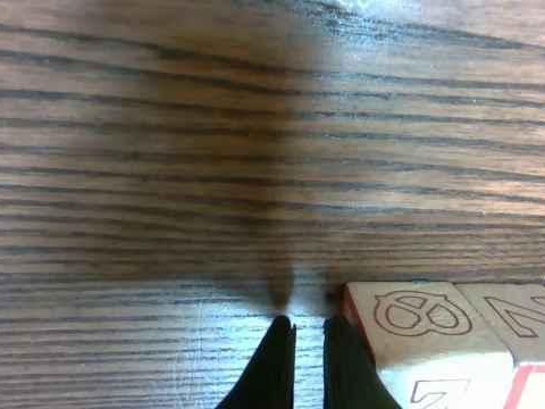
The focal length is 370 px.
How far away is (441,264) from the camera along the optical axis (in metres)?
0.098

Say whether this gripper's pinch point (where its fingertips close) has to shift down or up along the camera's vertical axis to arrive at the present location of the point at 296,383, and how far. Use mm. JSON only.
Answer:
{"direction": "down", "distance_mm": 20}

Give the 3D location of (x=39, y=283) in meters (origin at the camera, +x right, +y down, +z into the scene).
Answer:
(-0.058, 0.020, 0.096)

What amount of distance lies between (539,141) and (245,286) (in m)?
0.083

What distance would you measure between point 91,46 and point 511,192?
10.3 cm

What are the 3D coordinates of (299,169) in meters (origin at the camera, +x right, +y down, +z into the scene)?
(0.006, -0.008, 0.087)

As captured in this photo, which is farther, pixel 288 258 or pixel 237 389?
pixel 288 258

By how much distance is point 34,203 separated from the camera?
8.8 cm

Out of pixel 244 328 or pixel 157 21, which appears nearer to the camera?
pixel 157 21

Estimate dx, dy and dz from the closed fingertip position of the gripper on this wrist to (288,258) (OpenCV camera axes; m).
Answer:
(-0.003, -0.020, 0.001)

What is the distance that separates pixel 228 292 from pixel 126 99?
0.053 meters

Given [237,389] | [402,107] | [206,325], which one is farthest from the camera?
[206,325]

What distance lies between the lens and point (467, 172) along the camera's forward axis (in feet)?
0.289

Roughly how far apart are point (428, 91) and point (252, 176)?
0.147ft

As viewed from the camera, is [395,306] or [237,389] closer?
[237,389]

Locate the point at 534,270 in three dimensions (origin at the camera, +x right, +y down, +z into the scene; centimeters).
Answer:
(7.6, 1.9, 10.0)

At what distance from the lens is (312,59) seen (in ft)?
0.256

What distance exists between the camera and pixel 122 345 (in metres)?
0.104

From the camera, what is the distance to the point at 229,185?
0.088 metres

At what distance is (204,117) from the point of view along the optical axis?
0.270 feet

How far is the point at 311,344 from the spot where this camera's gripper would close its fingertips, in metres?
0.014

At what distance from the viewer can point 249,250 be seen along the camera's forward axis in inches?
3.72

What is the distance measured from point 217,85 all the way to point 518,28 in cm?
6.7

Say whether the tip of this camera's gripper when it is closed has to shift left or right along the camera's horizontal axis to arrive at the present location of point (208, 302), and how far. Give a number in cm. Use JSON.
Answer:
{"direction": "left", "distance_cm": 2.4}

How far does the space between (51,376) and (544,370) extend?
124mm

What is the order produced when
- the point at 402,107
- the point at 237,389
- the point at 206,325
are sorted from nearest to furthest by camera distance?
the point at 237,389
the point at 402,107
the point at 206,325

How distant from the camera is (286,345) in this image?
3.01 inches
